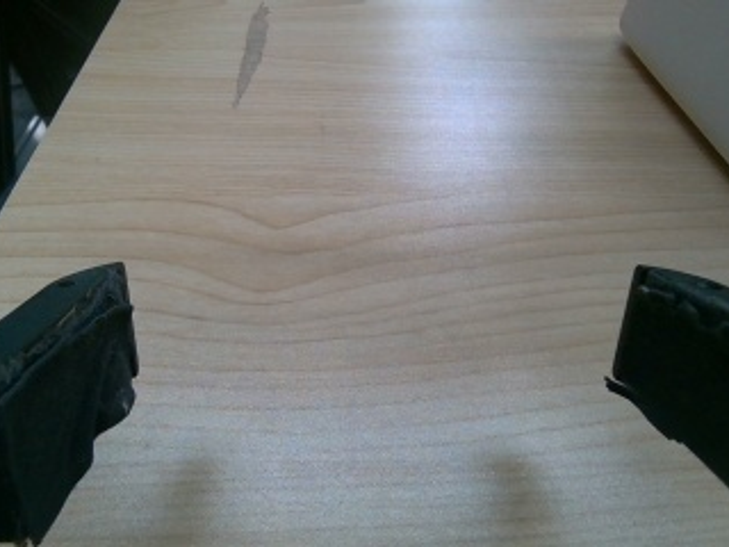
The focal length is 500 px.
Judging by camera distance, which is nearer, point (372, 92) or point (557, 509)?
point (557, 509)

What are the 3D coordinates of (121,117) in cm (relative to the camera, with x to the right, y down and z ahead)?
(-9.6, -6.2, 18.7)

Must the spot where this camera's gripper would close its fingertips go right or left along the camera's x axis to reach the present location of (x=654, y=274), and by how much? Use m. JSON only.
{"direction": "right", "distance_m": 0.047}

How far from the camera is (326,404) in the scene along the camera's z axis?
121mm

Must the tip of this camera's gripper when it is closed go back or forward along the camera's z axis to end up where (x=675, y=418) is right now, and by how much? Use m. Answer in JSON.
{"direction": "back", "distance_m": 0.031}

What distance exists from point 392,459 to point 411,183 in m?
0.10

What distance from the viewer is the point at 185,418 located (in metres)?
0.12

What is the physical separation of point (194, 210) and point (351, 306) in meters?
0.06

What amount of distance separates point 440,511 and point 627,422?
5.3cm

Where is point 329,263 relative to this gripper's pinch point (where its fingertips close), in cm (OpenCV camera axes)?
(-1.1, -1.1, 3.6)

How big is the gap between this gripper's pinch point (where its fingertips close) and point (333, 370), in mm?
23

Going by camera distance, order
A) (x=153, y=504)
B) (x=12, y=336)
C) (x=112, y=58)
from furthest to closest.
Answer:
(x=112, y=58) > (x=153, y=504) > (x=12, y=336)

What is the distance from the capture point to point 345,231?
0.16m

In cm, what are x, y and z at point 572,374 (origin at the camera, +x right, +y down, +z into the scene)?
(5.4, 2.6, 13.2)

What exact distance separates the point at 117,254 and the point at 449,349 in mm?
102

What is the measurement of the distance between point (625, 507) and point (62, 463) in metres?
0.11

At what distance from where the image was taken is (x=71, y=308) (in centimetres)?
6.7

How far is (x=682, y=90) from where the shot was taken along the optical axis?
0.681ft

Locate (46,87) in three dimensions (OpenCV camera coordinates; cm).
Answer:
(-76.9, -45.0, 113.0)

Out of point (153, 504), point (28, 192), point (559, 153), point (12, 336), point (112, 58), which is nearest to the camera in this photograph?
point (12, 336)

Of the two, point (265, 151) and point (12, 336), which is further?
point (265, 151)

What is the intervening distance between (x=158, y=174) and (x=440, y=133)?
107 mm

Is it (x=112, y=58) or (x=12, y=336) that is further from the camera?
(x=112, y=58)

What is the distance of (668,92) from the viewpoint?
8.63 inches

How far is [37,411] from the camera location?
0.193ft

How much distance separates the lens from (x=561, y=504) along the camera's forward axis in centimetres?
11.2

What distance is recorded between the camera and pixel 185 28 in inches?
9.22
